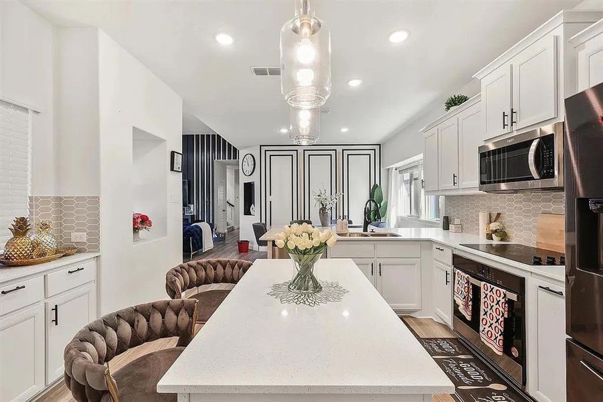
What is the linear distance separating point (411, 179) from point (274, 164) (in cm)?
333

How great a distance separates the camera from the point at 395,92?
4102 mm

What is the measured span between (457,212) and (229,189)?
29.4 feet

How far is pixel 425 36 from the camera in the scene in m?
2.64

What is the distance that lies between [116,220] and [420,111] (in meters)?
4.30

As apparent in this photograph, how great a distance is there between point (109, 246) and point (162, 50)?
70.6 inches

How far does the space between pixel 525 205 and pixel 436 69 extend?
5.18 feet

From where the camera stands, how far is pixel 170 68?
332 centimetres

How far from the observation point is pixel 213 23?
2461 millimetres

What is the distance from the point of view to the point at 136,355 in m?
2.75

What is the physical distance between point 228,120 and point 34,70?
3153 mm

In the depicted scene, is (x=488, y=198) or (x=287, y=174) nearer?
(x=488, y=198)

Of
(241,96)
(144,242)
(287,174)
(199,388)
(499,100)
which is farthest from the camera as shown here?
(287,174)

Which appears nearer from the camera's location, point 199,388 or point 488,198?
point 199,388

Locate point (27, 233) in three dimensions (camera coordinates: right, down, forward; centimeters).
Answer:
(-198, 24, 234)

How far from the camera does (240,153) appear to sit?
841 cm

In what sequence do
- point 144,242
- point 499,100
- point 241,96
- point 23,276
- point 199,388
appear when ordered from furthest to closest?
point 241,96
point 144,242
point 499,100
point 23,276
point 199,388

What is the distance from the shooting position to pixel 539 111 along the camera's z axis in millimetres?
2088

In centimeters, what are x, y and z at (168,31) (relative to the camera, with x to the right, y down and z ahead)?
(-107, -135, 259)

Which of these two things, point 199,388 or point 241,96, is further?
point 241,96

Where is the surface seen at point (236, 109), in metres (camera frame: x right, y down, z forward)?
(-0.97, -1.36, 4.81)

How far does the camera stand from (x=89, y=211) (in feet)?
8.66

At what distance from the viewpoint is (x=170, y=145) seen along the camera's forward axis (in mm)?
3969
